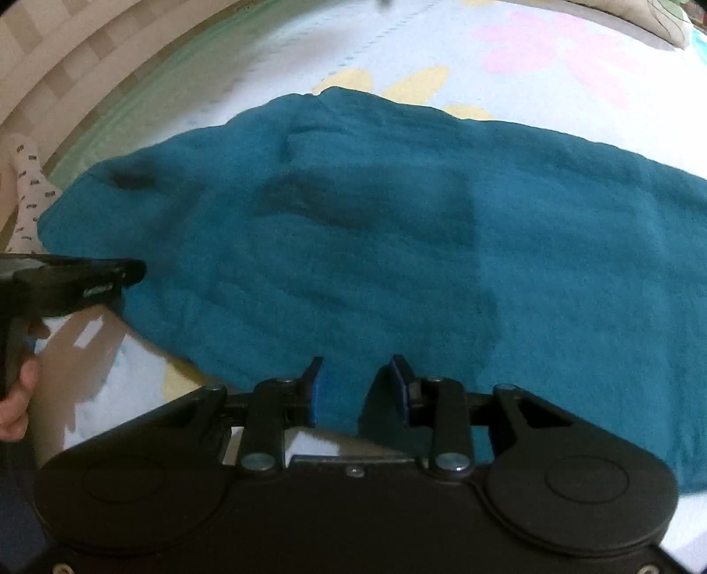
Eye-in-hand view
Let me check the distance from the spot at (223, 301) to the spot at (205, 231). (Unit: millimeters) 54 mm
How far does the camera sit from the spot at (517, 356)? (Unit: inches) 4.9 in
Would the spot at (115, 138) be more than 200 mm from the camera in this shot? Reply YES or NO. YES
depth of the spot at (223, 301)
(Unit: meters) 0.161 m
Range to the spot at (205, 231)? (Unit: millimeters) 185 mm
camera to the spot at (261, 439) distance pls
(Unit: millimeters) 65 mm
